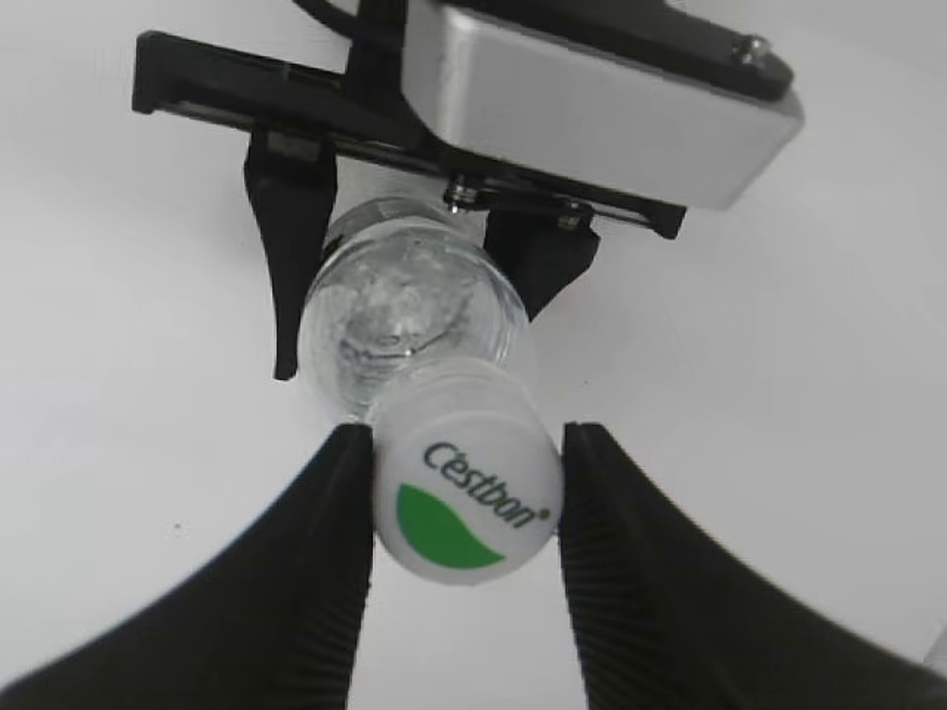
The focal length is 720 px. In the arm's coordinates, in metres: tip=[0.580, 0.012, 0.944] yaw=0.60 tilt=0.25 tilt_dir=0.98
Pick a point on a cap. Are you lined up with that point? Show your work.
Cap: pixel (465, 500)
Going straight down, the gripper lands at: (470, 479)
Gap right in the picture ≈ -0.002 m
Gap up in the picture ≈ -0.001 m
Picture right, in the arm's axes = (cos(yaw), sin(yaw)) = (cos(0.60), sin(0.60)) = (0.825, 0.565)
Picture up, in the arm's axes = (-sin(yaw), cos(yaw)) = (-0.565, 0.825)
Move = gap right × picture right + gap up × picture up = -0.002 × (0.825, 0.565) + (-0.001) × (-0.565, 0.825) = (-0.001, -0.002) m
Goal = tip + move = (0.580, 0.012) + (-0.001, -0.002) = (0.579, 0.010) m
Distance to move = √((-0.001)² + (-0.002)²) = 0.002 m
Lined up (within 0.02 m)? 0.002 < 0.02, so yes
